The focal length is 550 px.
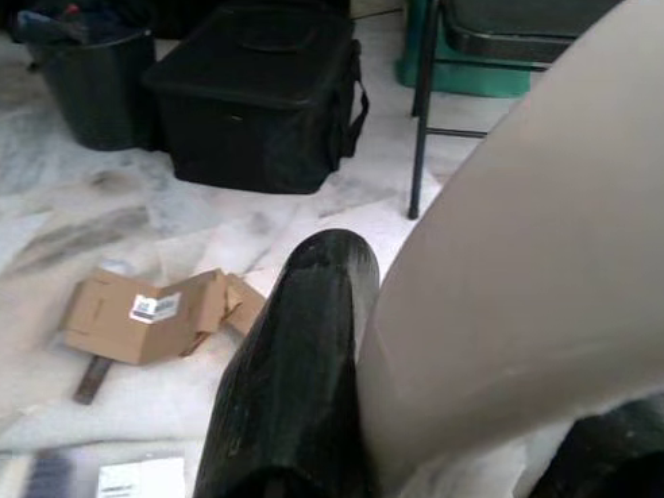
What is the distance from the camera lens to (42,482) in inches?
29.96

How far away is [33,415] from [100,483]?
19.0 cm

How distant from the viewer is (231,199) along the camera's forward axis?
1.168 meters

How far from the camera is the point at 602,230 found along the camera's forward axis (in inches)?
2.17

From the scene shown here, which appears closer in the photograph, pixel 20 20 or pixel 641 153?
pixel 641 153

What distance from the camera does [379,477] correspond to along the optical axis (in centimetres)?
7.3

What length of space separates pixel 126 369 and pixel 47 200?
48.0 cm

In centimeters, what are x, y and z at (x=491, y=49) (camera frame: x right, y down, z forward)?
(26.4, -32.9, 89.0)

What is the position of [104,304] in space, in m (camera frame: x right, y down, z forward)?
(-0.373, 0.091, 0.914)

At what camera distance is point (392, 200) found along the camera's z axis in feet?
3.838

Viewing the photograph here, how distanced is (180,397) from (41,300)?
334 millimetres

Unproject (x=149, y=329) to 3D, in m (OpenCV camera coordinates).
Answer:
(-0.302, 0.134, 0.918)

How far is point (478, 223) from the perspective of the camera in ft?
0.222

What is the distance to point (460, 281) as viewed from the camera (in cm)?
6.9

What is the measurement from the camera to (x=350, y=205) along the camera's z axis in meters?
1.158

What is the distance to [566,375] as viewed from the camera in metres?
0.061

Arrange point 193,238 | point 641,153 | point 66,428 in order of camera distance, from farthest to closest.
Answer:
point 193,238, point 66,428, point 641,153

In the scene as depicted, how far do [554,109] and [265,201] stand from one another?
1114 mm

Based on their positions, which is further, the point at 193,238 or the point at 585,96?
the point at 193,238

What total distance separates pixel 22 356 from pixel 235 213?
0.455 m

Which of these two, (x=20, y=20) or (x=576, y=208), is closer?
(x=576, y=208)

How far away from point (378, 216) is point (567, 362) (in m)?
1.080

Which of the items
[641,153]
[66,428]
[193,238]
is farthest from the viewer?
[193,238]
